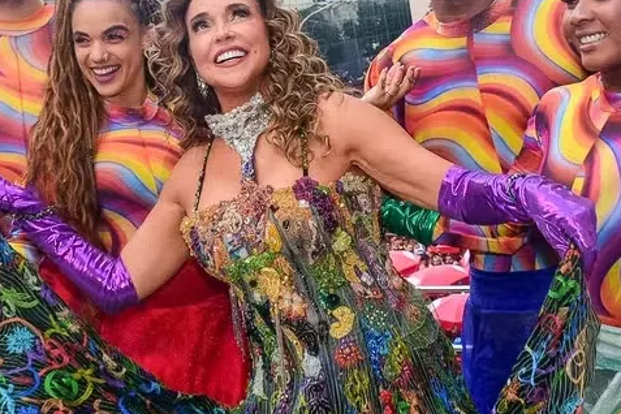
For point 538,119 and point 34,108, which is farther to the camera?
point 34,108

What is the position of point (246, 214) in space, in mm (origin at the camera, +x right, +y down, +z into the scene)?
(-146, 16, 2281)

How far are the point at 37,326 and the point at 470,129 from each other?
1294 mm

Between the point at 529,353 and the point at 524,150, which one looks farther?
the point at 524,150

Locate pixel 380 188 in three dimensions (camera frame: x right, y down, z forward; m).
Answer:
(0.17, -0.05, 2.37)

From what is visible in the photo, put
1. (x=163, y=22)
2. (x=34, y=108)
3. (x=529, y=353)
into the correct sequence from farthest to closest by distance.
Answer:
(x=34, y=108)
(x=163, y=22)
(x=529, y=353)

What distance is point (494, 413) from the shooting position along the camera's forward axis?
215cm

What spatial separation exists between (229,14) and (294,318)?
2.39 feet

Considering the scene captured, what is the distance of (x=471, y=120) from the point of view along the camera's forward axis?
9.27 feet

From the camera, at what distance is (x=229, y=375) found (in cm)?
272

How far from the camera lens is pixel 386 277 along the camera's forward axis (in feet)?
7.62

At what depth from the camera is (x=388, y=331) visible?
2280 millimetres

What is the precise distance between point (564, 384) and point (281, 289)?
0.64 metres

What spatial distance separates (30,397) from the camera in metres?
2.37

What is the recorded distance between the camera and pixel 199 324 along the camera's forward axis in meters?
2.68

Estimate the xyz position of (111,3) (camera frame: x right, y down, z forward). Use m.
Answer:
(-0.55, -0.56, 2.71)

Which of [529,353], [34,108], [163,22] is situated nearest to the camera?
[529,353]

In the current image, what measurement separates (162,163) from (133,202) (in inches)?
5.2

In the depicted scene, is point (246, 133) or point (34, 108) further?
point (34, 108)

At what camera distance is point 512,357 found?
2736 millimetres

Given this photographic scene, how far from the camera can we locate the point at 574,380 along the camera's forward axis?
204 centimetres

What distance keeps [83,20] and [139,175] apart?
0.46m

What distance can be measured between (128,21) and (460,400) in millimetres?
1338
